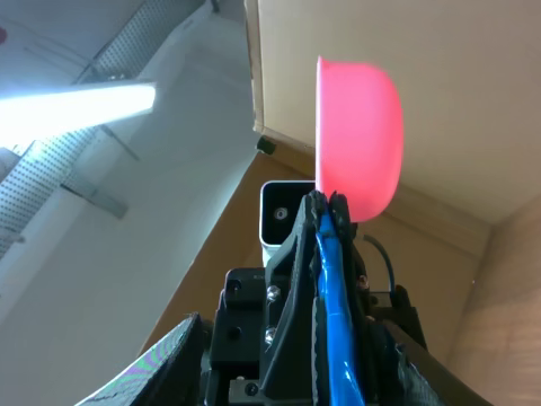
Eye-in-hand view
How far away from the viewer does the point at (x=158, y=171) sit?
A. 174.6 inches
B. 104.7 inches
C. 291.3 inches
B
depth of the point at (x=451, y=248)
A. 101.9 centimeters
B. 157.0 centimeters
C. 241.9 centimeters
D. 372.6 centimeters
A
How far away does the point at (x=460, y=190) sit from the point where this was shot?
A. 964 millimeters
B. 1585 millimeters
A
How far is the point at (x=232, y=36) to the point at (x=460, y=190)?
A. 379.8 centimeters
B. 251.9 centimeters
B
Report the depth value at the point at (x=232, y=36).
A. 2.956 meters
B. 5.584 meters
A
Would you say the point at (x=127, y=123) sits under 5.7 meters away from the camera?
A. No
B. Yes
B
